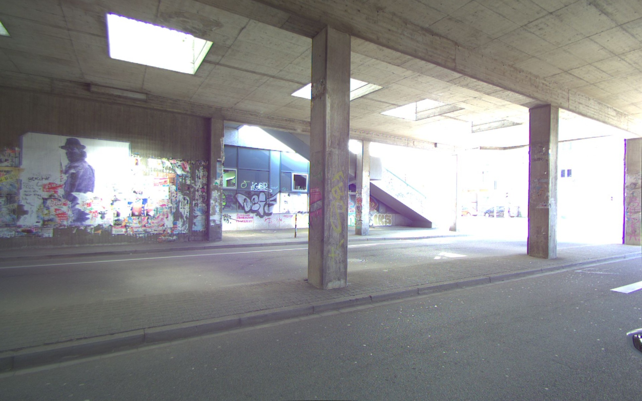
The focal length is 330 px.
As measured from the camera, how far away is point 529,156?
9283 mm

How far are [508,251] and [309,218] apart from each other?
23.3ft

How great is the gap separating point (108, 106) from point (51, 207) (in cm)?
346

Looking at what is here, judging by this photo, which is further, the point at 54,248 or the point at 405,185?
the point at 405,185

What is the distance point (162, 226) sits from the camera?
1157cm

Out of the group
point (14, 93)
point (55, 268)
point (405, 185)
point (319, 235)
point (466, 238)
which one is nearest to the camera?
point (319, 235)

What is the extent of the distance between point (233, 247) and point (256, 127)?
26.1 ft

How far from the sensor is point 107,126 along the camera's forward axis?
10711 mm

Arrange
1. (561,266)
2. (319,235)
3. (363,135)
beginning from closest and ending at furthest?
(319,235) < (561,266) < (363,135)

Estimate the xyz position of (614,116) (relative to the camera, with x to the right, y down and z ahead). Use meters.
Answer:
(10.11, -2.87, 11.43)

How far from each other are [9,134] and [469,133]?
17656 millimetres

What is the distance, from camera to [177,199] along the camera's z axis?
11840 mm

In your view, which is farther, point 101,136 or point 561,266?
point 101,136

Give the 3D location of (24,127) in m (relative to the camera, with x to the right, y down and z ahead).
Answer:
(-8.78, -2.12, 9.67)

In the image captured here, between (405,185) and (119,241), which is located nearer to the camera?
(119,241)

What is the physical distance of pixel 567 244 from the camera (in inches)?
458

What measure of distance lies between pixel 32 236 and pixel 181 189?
170 inches

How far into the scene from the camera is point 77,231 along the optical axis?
10330 millimetres

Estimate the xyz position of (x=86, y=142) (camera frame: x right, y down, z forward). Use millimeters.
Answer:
(-7495, -1844, 10411)

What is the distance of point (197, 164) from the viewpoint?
478 inches

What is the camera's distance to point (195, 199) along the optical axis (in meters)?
12.2

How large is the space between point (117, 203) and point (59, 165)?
1867mm

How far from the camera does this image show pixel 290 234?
14.3m
